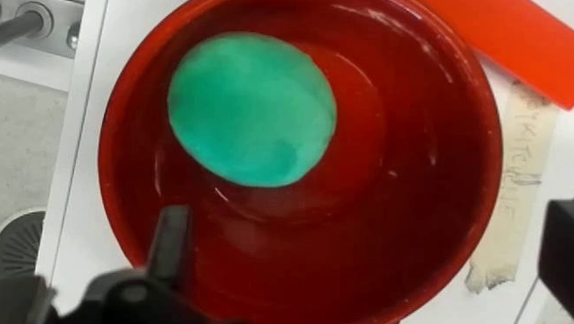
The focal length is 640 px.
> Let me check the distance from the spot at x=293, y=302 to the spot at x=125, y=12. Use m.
0.149 metres
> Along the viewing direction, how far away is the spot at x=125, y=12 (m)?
0.281 metres
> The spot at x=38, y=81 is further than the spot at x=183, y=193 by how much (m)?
0.372 metres
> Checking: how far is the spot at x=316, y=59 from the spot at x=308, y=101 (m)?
0.052 metres
